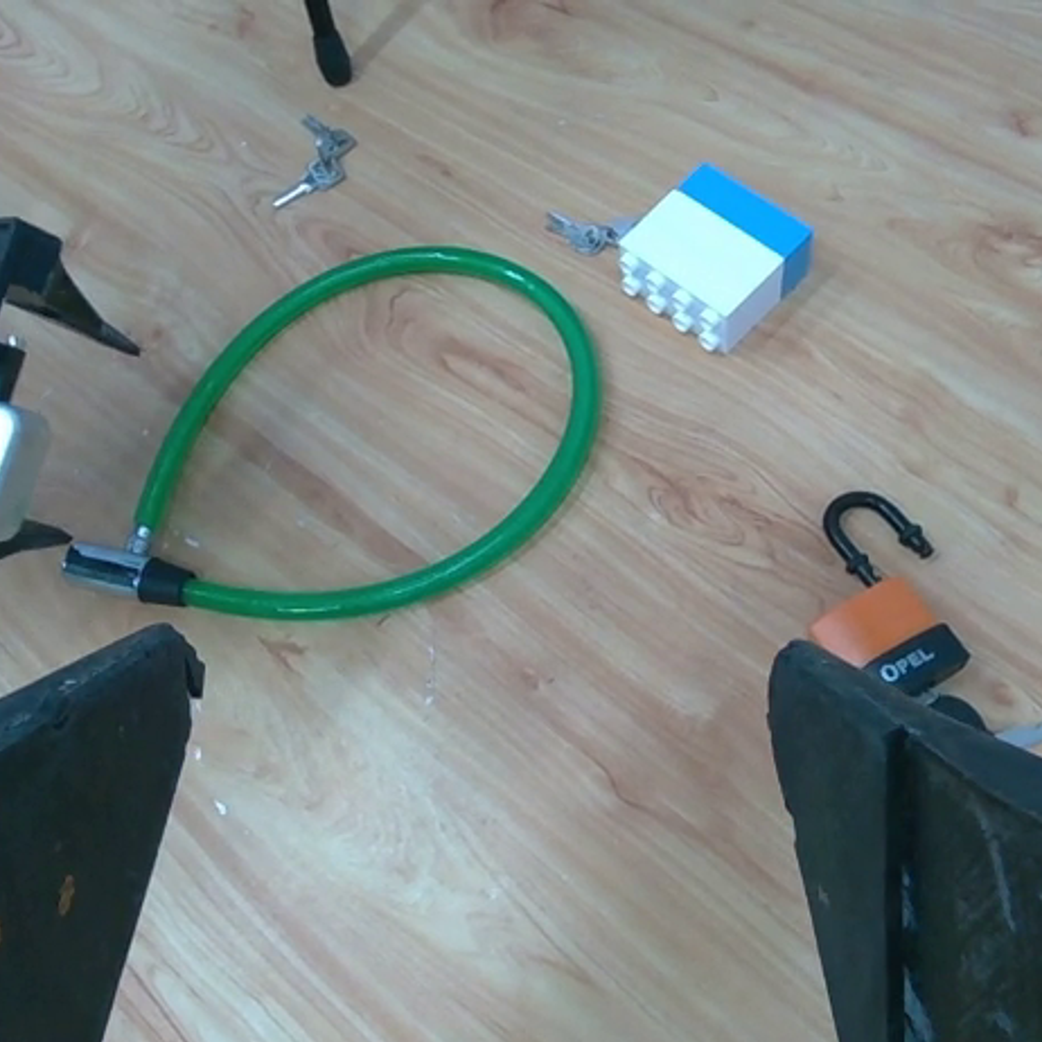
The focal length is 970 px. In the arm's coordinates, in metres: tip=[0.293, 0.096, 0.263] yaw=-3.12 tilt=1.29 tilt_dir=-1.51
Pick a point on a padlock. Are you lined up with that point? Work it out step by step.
Padlock: at (880, 630)
Spot straight below the gripper: (597, 835)
Error right in the picture: about 0.112 m
Error up in the picture: about 0.069 m
Picture right, in the arm's axes = (cos(yaw), sin(yaw)) = (cos(-3.12), sin(-3.12)) = (-1.000, -0.022)
Picture up, in the arm's axes = (-sin(yaw), cos(yaw)) = (0.022, -1.000)
Move = error right * picture right + error up * picture up = 0.112 * (-1.000, -0.022) + 0.069 * (0.022, -1.000) = (-0.110, -0.071) m
New position = tip + move = (0.293, 0.096) + (-0.110, -0.071) = (0.183, 0.025) m
Length of the move = sqrt((-0.110)^2 + (-0.071)^2) = 0.131 m
Lined up (within 0.02 m)? 0.131 >= 0.02, so no
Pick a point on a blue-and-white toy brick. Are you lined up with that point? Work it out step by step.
Blue-and-white toy brick: at (713, 253)
Spot straight below the gripper: (597, 835)
Error right in the picture: about 0.063 m
Error up in the picture: about 0.241 m
Picture right, in the arm's axes = (cos(yaw), sin(yaw)) = (cos(-3.12), sin(-3.12)) = (-1.000, -0.022)
Picture up, in the arm's axes = (-sin(yaw), cos(yaw)) = (0.022, -1.000)
Move = error right * picture right + error up * picture up = 0.063 * (-1.000, -0.022) + 0.241 * (0.022, -1.000) = (-0.058, -0.242) m
New position = tip + move = (0.293, 0.096) + (-0.058, -0.242) = (0.235, -0.146) m
Length of the move = sqrt((-0.058)^2 + (-0.242)^2) = 0.249 m
Lined up (within 0.02 m)? 0.249 >= 0.02, so no
